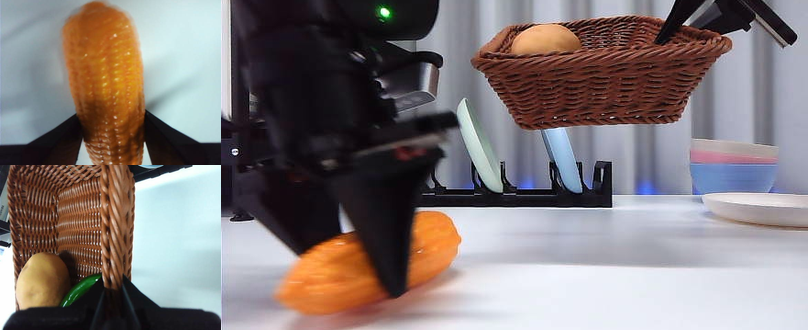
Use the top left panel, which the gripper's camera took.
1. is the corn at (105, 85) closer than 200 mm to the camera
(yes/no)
Yes.
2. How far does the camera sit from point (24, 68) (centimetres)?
Roughly 13.2 cm.
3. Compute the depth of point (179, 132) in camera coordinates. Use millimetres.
Roughly 91 mm.
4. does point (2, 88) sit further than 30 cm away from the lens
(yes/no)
No.
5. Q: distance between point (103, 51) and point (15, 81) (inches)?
Roughly 3.6 in.
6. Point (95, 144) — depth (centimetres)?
Roughly 10.2 cm.
